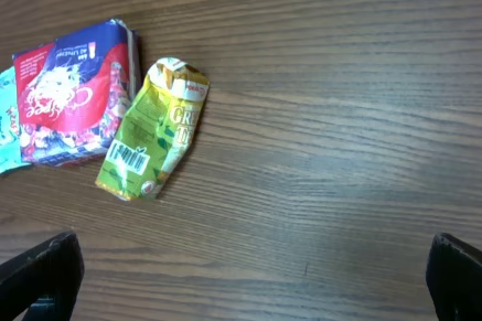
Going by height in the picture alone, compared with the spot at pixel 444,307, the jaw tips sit higher.
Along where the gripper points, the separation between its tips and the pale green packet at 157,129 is 23 cm.
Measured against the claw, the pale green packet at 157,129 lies left.
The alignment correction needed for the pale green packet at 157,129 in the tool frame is 9 cm to the left and 8 cm down.
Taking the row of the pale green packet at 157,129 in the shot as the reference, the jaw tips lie below it.
